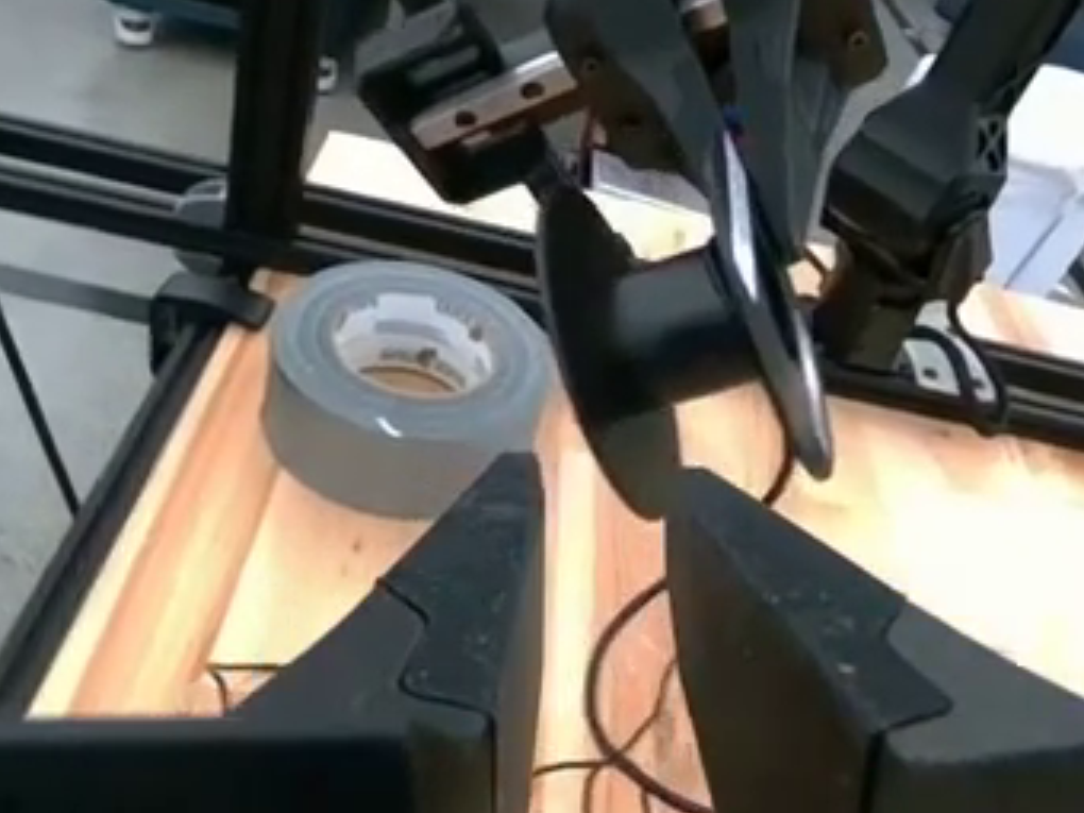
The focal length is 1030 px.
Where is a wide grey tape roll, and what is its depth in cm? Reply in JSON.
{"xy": [412, 355], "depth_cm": 53.7}
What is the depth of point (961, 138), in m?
0.54
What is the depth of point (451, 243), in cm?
63.5
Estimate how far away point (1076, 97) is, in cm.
175.2
